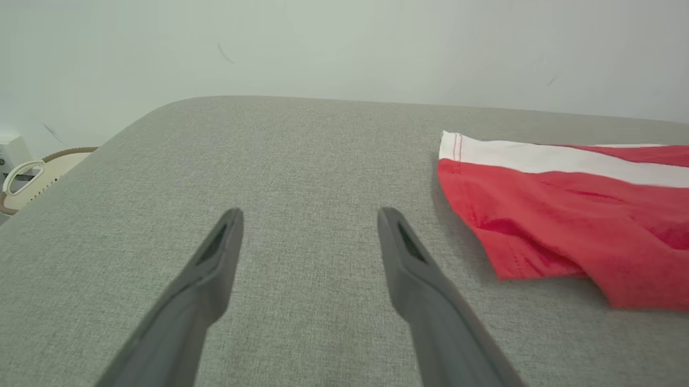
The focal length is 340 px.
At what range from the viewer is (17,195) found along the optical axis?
0.56 metres

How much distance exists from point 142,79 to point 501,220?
64.2 cm

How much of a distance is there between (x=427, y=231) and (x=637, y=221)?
11.4 cm

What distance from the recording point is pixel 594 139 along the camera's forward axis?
359mm

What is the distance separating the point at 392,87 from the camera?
582mm

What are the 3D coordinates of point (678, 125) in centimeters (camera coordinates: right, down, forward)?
(39.6, -8.1, 42.9)

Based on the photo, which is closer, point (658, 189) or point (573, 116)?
point (658, 189)

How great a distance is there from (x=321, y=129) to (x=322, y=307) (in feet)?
0.68

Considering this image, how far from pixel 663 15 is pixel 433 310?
68.5cm

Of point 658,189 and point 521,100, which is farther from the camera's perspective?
point 521,100

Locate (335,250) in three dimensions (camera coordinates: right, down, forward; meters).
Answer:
(-0.007, 0.036, 0.217)

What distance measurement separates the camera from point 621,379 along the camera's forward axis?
171mm

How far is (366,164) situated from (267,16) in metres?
0.38

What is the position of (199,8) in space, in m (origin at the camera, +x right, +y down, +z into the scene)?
(-0.237, -0.304, 0.519)

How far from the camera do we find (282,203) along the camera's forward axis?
24.9 cm

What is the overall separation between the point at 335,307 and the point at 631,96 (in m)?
0.65

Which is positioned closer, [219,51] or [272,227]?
[272,227]

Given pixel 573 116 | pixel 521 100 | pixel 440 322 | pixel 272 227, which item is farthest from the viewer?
pixel 521 100

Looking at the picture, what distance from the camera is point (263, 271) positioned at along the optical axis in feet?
0.67

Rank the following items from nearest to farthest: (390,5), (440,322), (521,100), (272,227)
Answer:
(440,322) < (272,227) < (390,5) < (521,100)

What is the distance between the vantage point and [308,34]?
21.21 inches

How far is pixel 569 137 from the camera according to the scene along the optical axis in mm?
358

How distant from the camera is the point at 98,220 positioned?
23.4cm
